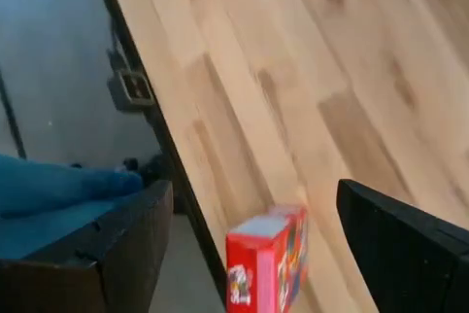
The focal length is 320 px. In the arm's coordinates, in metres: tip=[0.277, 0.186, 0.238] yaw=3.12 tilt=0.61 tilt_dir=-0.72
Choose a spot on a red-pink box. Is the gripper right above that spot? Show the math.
Red-pink box: at (270, 260)
Where the gripper would land: (350, 160)
Offset right in the image ≈ -0.042 m
Offset up in the image ≈ -0.072 m
Image right, in the arm's axes = (cos(yaw), sin(yaw)) = (cos(3.12), sin(3.12)) = (-1.000, 0.022)
Image up, in the arm's axes = (-sin(yaw), cos(yaw)) = (-0.022, -1.000)
Move = offset right × image right + offset up × image up = -0.042 × (-1.000, 0.022) + (-0.072) × (-0.022, -1.000) = (0.044, 0.071) m
Goal = tip + move = (0.277, 0.186) + (0.044, 0.071) = (0.321, 0.257) m
Distance to move = √(0.044² + 0.071²) = 0.084 m
Lined up (within 0.02 m)? 0.084 ≥ 0.02, so no
